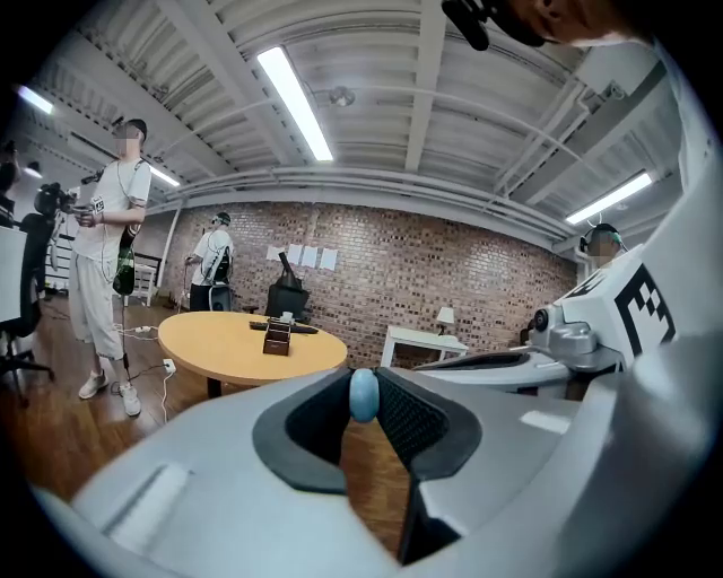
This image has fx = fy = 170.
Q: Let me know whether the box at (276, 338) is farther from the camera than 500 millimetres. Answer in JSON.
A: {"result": true}
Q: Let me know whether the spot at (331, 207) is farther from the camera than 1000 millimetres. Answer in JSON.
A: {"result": true}
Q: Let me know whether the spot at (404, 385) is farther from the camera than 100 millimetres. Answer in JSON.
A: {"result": false}
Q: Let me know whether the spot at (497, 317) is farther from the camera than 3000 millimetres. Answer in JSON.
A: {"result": false}
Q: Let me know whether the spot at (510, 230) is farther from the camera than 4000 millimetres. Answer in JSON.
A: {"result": false}
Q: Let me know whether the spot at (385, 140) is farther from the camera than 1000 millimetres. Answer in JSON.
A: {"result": true}
